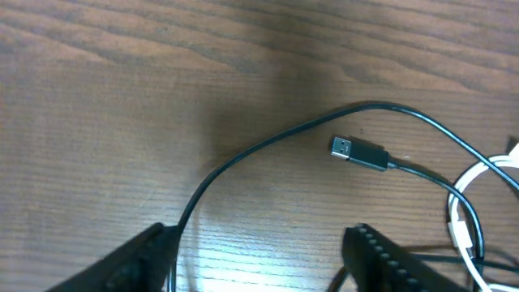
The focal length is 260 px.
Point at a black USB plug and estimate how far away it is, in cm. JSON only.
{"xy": [361, 152], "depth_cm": 18.3}
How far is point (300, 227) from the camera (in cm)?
17.9
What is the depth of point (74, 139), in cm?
17.3
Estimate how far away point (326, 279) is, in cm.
17.7
